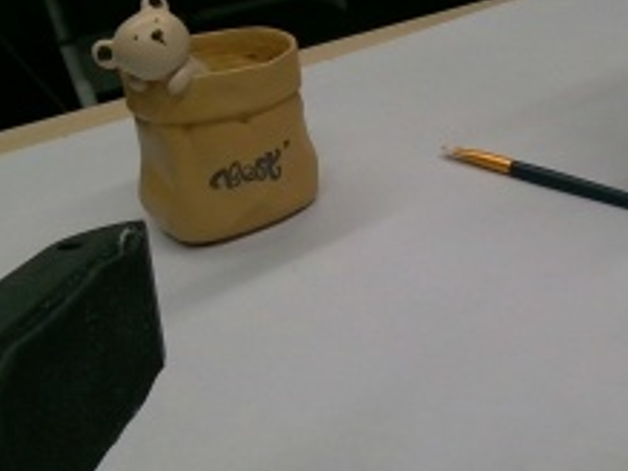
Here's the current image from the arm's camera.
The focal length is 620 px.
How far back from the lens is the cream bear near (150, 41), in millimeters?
245 millimeters.
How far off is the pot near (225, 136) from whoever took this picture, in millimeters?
272 millimeters.
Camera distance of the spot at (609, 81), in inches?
16 inches.
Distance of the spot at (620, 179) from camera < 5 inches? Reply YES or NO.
NO.
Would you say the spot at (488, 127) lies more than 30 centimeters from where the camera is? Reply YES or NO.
YES.
